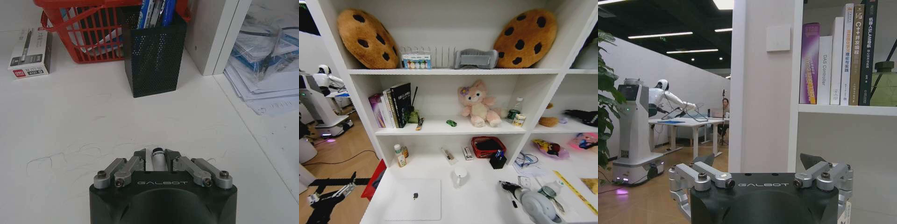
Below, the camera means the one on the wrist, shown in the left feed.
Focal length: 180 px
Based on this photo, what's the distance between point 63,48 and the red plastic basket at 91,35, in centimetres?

11.7 cm

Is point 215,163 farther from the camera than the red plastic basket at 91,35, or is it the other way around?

the red plastic basket at 91,35

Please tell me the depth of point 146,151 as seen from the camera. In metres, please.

0.232 m

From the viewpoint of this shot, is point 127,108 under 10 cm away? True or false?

false

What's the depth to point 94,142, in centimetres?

23.9 cm

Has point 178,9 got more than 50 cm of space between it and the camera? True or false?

false

